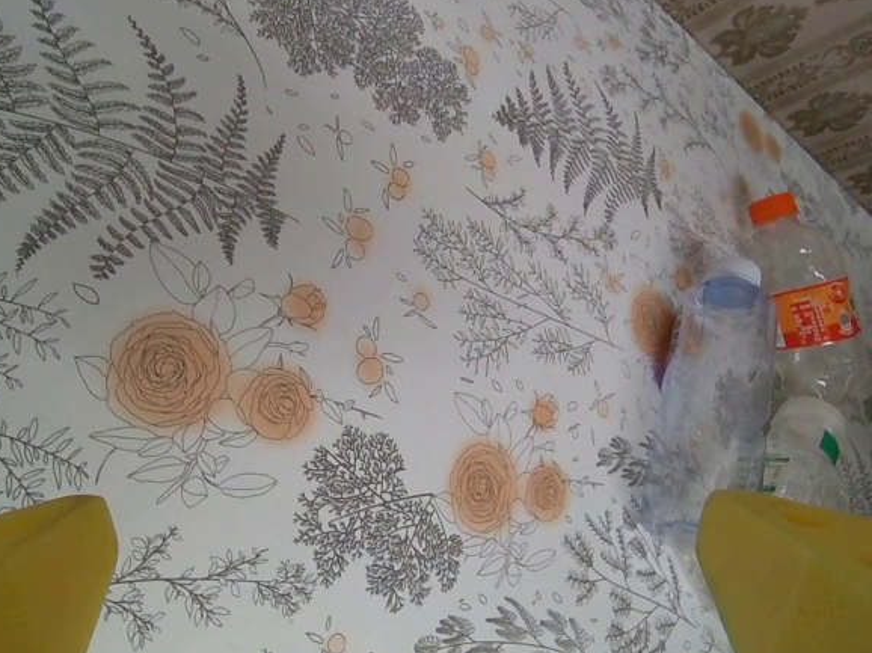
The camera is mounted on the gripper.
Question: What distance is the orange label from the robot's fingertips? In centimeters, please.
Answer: 43.3

